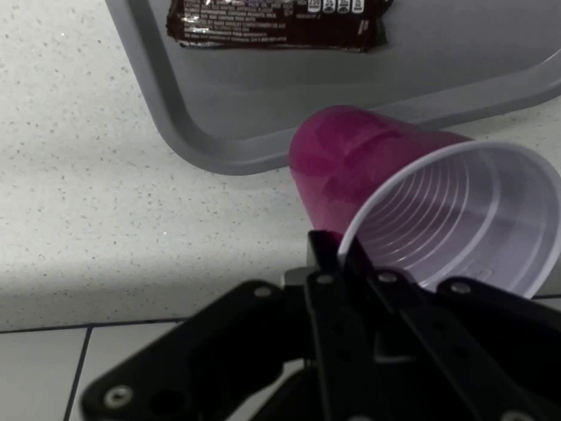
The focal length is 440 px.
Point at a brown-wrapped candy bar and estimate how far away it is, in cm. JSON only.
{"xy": [208, 23], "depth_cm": 24.3}
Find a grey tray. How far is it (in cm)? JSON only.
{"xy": [480, 58], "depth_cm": 29.5}
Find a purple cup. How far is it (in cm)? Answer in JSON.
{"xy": [448, 201], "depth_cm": 20.3}
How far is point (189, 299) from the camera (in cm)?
41.7
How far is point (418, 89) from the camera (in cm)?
30.5
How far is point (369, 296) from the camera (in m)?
0.125
